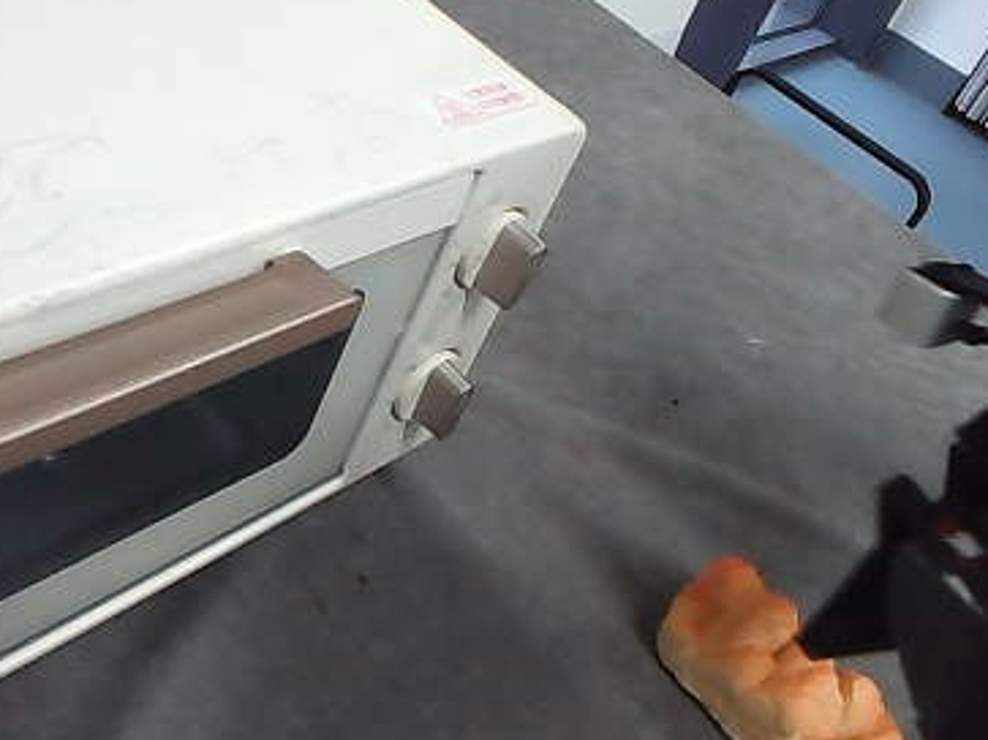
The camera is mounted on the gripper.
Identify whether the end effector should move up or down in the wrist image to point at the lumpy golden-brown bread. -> down
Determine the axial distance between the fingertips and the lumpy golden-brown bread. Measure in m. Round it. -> 0.29
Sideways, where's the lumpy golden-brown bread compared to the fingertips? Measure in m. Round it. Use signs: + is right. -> 0.15
